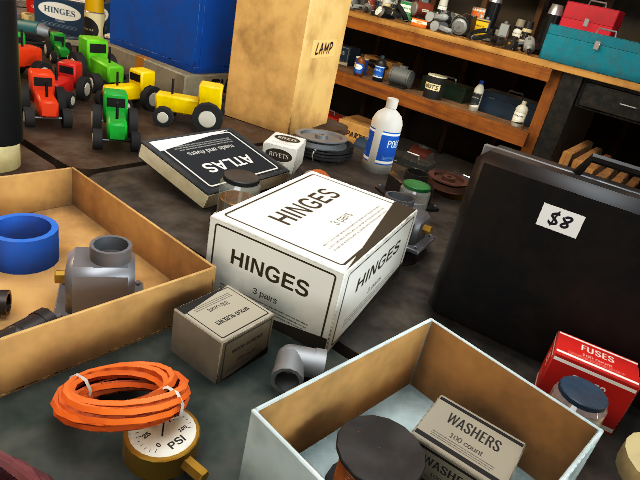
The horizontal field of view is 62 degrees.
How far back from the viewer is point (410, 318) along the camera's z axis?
0.787 meters

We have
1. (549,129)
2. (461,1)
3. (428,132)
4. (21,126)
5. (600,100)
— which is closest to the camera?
(21,126)

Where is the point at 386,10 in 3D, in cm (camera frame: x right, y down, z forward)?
(44.7, -154.4, 360.0)

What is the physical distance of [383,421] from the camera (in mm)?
500

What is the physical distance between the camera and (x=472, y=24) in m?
3.464

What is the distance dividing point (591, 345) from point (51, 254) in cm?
70.6

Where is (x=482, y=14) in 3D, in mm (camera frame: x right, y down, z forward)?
(1139, -1580, 3749)

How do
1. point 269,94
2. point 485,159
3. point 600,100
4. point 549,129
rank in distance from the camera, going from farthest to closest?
point 549,129, point 600,100, point 269,94, point 485,159

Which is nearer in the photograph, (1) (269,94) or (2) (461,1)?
(1) (269,94)

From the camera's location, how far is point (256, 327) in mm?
605

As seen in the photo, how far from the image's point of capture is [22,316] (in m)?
0.621

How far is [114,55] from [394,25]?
227.3 cm

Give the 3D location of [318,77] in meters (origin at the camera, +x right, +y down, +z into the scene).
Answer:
(-0.004, -0.466, 1.534)

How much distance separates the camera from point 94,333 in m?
0.571

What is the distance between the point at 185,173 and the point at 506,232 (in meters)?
0.569

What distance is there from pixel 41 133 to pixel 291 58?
636 millimetres

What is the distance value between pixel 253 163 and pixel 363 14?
9.567 feet

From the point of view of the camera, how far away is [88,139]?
1.179 metres

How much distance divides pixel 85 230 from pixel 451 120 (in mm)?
2995

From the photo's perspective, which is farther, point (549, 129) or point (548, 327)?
point (549, 129)

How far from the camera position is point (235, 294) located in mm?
647

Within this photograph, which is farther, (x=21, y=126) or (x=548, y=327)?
(x=21, y=126)

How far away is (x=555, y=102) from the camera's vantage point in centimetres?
307.6
